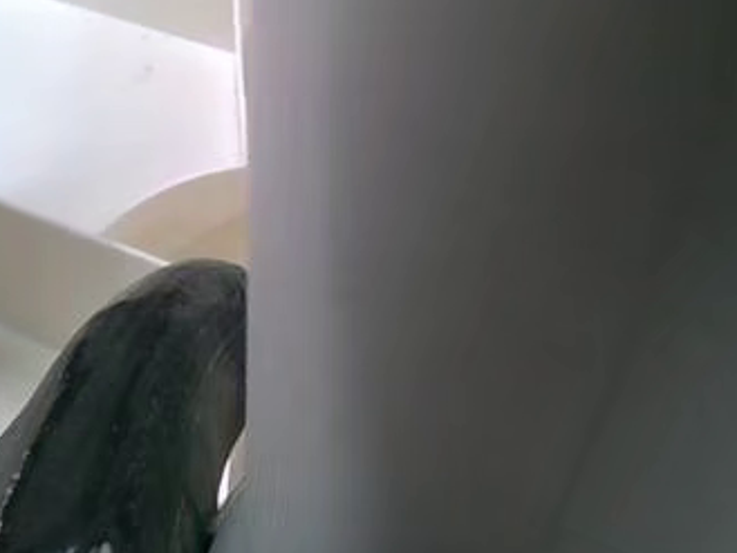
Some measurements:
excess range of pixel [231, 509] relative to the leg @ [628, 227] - 0.022 meters
